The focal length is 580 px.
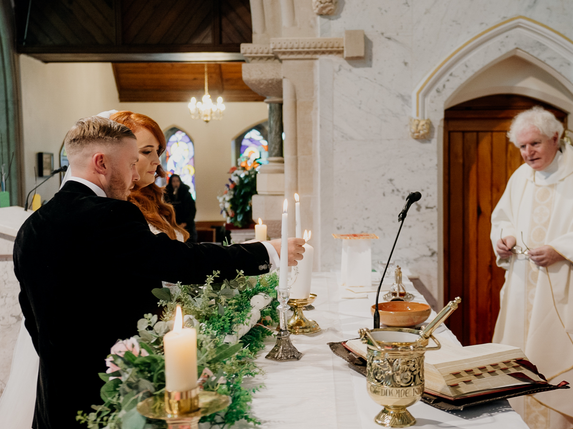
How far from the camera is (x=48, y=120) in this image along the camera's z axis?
28.1 ft

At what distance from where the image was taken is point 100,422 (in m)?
1.40

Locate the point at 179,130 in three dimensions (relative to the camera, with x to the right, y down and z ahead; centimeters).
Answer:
(-245, -195, 1340)

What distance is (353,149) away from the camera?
4400mm

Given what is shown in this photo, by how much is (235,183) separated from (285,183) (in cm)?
239

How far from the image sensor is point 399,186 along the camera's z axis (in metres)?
4.39

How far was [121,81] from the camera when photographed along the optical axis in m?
12.8

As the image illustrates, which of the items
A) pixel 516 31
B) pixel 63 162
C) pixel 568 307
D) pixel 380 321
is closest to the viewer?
pixel 380 321

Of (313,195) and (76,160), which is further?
(313,195)

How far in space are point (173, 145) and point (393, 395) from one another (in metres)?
12.6

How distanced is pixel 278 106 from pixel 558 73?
2275 millimetres

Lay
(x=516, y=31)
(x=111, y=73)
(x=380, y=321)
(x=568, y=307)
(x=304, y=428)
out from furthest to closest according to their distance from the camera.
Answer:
(x=111, y=73)
(x=516, y=31)
(x=568, y=307)
(x=380, y=321)
(x=304, y=428)

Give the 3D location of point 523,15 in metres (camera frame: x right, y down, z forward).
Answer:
(1.81, -1.52, 4.28)

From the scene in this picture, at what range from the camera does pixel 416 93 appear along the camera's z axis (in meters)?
4.33

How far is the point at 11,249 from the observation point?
3.48 m

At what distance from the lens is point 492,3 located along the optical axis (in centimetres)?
428

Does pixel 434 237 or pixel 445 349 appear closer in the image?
pixel 445 349

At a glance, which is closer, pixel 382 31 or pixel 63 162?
pixel 382 31

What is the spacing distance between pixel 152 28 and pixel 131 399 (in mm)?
6192

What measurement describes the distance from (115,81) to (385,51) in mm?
9642

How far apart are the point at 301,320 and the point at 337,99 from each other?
252 cm

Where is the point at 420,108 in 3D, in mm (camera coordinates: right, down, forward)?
(1031, -812, 4353)

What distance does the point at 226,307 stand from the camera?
1.89 meters
